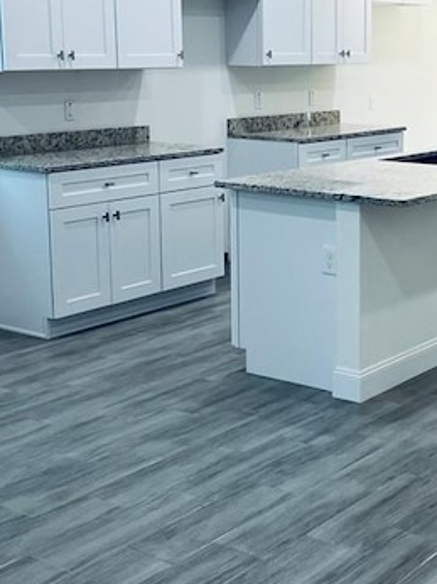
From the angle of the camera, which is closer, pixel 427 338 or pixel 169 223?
pixel 427 338

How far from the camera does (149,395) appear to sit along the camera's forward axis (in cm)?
454

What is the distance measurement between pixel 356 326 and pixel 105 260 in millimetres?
1765

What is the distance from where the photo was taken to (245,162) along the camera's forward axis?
698cm

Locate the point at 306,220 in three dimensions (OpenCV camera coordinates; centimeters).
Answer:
(38, -31, 437)

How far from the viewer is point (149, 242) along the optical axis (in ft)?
19.0

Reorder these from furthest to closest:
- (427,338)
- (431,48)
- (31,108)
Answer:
1. (431,48)
2. (31,108)
3. (427,338)

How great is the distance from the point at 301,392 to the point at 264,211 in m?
0.81

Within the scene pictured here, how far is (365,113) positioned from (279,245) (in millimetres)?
3973

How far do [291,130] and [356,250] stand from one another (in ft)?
11.1

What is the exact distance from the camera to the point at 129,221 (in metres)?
5.64

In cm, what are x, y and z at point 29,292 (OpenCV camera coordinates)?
(-96, 0, 545)

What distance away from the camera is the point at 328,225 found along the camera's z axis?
14.1 ft

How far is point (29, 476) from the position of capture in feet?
12.3

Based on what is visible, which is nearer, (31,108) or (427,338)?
(427,338)

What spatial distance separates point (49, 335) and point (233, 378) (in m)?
1.19

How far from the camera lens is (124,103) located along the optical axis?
6.33 m

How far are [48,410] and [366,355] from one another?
134cm

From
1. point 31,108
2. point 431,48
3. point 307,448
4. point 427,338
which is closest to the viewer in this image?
point 307,448

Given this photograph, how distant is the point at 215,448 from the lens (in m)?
3.93

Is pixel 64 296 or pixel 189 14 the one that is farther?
pixel 189 14

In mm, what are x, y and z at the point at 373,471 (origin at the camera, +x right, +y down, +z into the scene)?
(550, 632, 3638)

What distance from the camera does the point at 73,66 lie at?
562 centimetres
